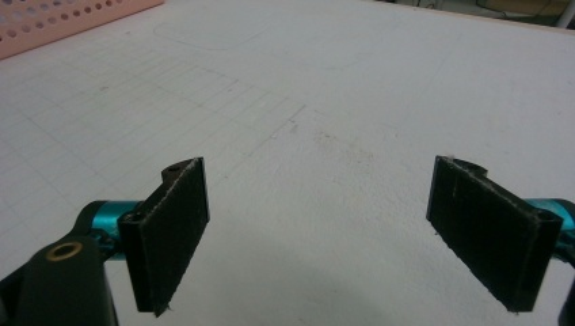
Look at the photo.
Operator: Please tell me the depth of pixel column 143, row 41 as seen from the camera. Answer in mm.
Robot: Maybe 363 mm.
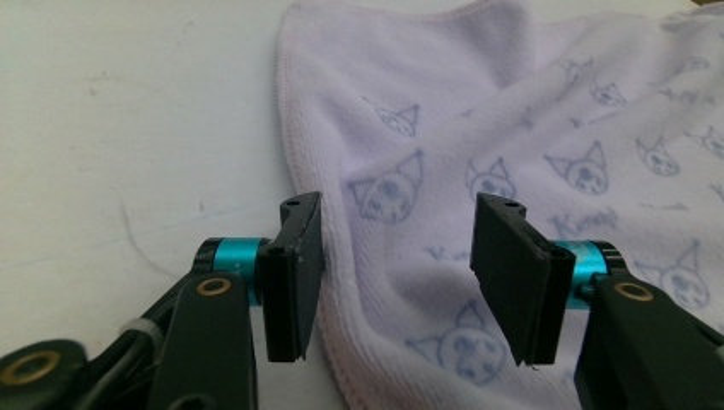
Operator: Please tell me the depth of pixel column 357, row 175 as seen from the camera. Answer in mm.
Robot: Maybe 125 mm.
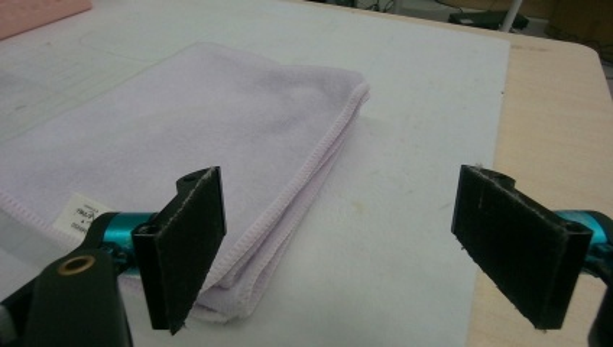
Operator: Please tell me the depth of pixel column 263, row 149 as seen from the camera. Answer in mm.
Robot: Maybe 229 mm.
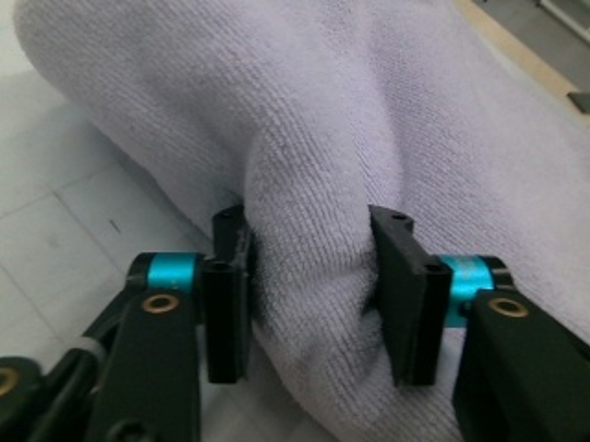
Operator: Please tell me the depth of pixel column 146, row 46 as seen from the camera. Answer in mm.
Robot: Maybe 78 mm.
